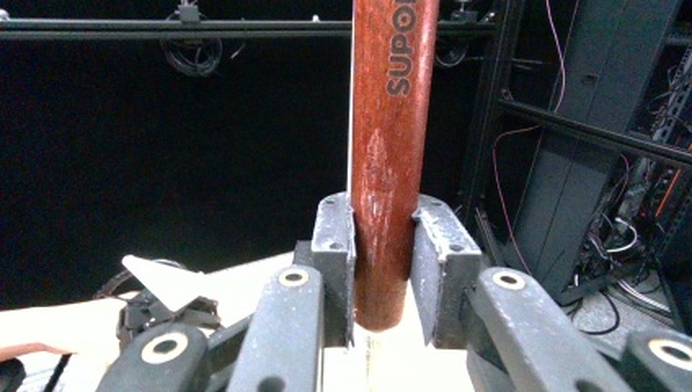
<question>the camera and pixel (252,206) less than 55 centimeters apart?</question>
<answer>no</answer>
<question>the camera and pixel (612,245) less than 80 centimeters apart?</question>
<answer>no</answer>
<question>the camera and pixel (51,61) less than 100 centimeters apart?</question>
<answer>yes</answer>
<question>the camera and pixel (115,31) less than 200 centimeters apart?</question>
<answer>yes</answer>
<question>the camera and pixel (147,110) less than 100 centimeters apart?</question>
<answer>yes</answer>
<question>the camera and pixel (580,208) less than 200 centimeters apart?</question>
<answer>yes</answer>
